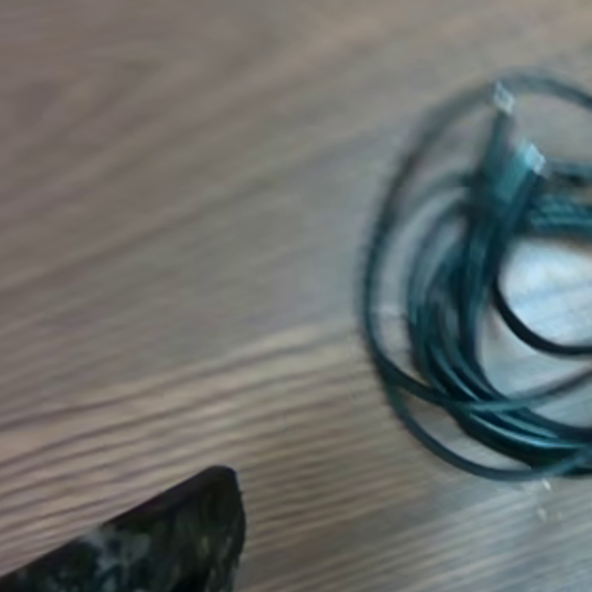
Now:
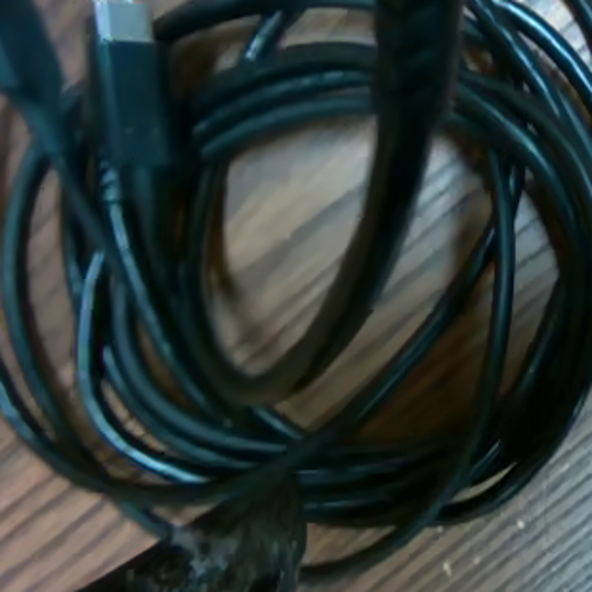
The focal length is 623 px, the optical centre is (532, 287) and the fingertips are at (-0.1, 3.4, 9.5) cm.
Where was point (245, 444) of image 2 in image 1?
[473, 390]
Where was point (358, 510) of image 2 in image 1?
[518, 446]
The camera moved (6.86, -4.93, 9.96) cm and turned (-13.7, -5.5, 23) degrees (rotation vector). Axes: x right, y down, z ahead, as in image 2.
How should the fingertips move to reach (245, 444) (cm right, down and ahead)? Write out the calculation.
Same point in image 1: (473, 390)
Lens distortion: small
With the camera's turn undone = (473, 390) rotated by (13.7, 5.5, -23) degrees = (547, 247)
Parallax in x = 547 - 245 = 302 px
Pixels from centre = 547 - 532 = 15 px
Depth = (focal length * move right - pixels from centre * move ahead) / parallax = (623 * 6.86 - 15 * 9.96) / 302 = (4273.78 - 149.4) / 302 = 4124.38 / 302 = 13.7 cm
Right of the camera = (x - centre x) * depth / focal length = (245 - 532) * 13.7 / 623 = -6.3 cm
Down from the camera = (y - centre y) * depth / focal length = (444 - 287) * 13.7 / 623 = 3.5 cm
From the fingertips = (right, down, depth) - fingertips = (-6.3, 3.5, 13.7) - (-0.1, 3.4, 9.5) = (-6.2, 0.1, 4.2) cm
Would the fingertips close on that exact spot? no
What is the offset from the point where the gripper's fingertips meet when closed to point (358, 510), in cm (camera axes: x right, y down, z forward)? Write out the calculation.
Same point in image 1: (518, 446)
Lens distortion: small
With the camera's turn undone = (518, 446) rotated by (13.7, 5.5, -23) degrees = (609, 279)
Parallax in x = 609 - 358 = 251 px
Pixels from centre = 609 - 532 = 77 px
Depth = (focal length * move right - pixels from centre * move ahead) / parallax = (623 * 6.86 - 77 * 9.96) / 251 = (4273.78 - 766.92) / 251 = 3506.86 / 251 = 14.0 cm
Right of the camera = (x - centre x) * depth / focal length = (358 - 532) * 14.0 / 623 = -3.9 cm
Down from the camera = (y - centre y) * depth / focal length = (510 - 287) * 14.0 / 623 = 5.0 cm
From the fingertips = (right, down, depth) - fingertips = (-3.9, 5.0, 14.0) - (-0.1, 3.4, 9.5) = (-3.8, 1.6, 4.5) cm
Would the fingertips close on that exact spot? no
